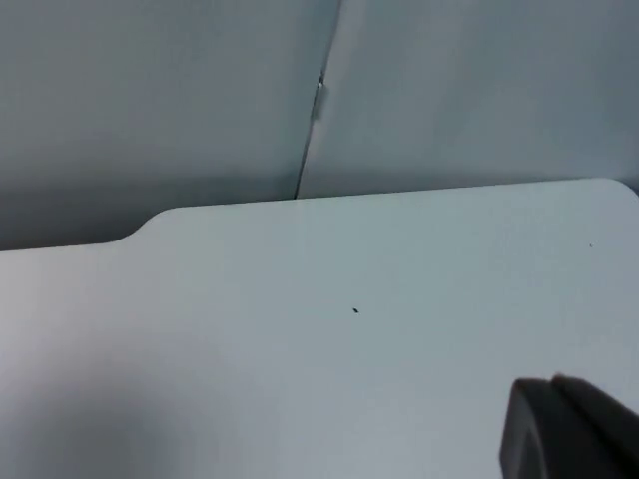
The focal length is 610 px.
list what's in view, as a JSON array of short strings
["white surface", "grey wall", "small dark speck", "black gripper finger"]
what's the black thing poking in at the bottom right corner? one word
Gripper
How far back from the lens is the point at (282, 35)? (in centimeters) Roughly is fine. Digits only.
41
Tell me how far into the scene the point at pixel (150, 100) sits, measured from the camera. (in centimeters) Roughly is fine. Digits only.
46
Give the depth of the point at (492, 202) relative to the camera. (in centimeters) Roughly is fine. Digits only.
61
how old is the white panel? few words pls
Can't tell from a photo.
